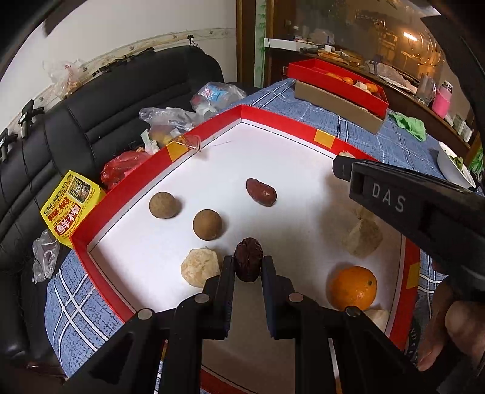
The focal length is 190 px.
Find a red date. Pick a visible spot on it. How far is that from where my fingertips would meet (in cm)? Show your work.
Where the fingertips would meet: pixel (243, 263), depth ≈ 13.1 cm
Red date: pixel (261, 191), depth ≈ 15.1 cm
Forward = object depth − fingertip depth = 15.1 − 13.1 = 2.0 cm
Right of the fingertips ≈ 1.5 cm
Down from the fingertips ≈ -5.3 cm
Distance = √(forward² + right² + down²) = √(2.0² + 1.5² + (-5.3)²) = 5.9 cm
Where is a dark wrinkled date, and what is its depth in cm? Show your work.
Location: (248, 258)
Edges: (243, 281), (251, 237)
Span in pixels = √((251 − 243)² + (281 − 237)²) = 45 px
Real span ≈ 2.9 cm
Depth = focal length × real span / span in pixels = 190 × 2.9 / 45 = 12.2 cm
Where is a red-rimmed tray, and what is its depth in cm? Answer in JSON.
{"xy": [273, 118], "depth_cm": 22.5}
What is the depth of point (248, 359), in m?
0.093
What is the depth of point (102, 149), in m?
0.638
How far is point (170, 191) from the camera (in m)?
0.167
